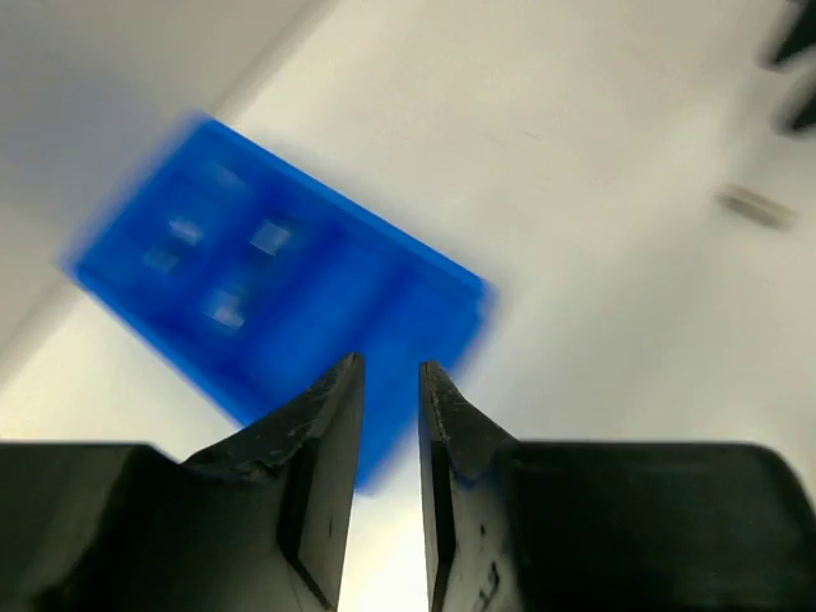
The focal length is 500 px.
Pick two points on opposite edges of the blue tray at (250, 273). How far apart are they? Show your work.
True size ~ 19.8 cm
Edge pixels: (212, 397), (336, 192)
Size in pixels = sqrt((336 - 212)**2 + (397 - 192)**2) = 240 px
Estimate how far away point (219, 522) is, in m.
0.051
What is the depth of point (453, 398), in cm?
10.7
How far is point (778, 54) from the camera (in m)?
0.317
